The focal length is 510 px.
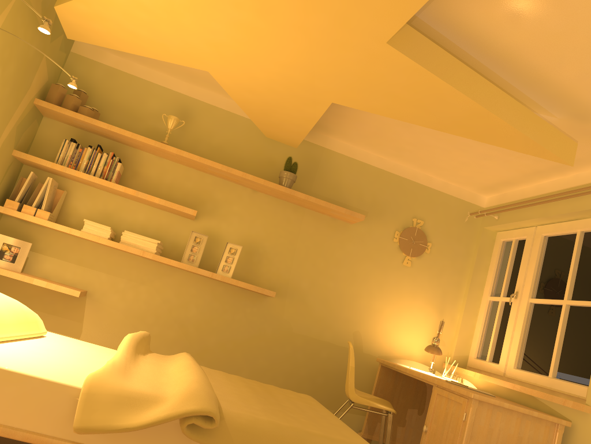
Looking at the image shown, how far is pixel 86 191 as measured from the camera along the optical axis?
3943 mm

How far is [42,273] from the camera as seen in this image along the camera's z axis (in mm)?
3805

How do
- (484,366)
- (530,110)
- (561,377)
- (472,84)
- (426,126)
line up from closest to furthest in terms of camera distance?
(472,84) < (530,110) < (426,126) < (561,377) < (484,366)

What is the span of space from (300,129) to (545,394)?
2.42m

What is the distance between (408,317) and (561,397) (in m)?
1.36

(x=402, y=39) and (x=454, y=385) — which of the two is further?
(x=454, y=385)

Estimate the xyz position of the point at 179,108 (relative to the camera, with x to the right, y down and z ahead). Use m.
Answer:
(-0.95, -0.92, 4.18)

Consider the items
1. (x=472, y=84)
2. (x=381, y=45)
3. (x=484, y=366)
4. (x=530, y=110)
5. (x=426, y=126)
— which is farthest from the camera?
(x=484, y=366)

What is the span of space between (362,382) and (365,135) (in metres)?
2.05

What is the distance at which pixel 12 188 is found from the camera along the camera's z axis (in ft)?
12.5

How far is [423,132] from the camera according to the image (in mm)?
3804

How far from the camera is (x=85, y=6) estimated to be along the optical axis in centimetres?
290

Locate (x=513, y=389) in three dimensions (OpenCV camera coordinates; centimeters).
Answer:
(151, 115, 354)

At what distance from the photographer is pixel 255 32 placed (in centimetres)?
263

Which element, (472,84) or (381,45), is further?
(472,84)

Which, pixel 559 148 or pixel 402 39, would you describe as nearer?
pixel 402 39

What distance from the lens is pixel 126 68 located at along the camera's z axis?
4.12 m

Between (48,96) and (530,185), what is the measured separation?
379 centimetres

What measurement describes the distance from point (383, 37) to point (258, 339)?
2.62 m

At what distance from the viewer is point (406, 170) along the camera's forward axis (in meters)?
4.60

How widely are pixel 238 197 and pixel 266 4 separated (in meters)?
2.04

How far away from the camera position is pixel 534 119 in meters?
2.88

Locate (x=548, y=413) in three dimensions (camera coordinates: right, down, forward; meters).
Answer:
(1.60, 1.21, 3.24)
